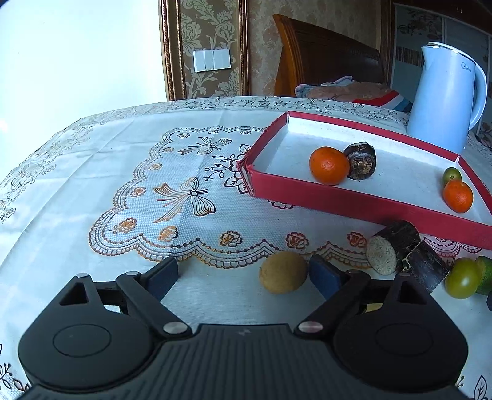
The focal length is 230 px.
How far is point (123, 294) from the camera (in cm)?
8.0
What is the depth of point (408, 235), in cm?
13.6
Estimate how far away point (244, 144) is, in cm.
32.1
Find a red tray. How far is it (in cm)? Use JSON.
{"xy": [403, 188], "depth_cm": 23.2}
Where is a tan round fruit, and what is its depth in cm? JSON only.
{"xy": [284, 271], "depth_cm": 13.4}
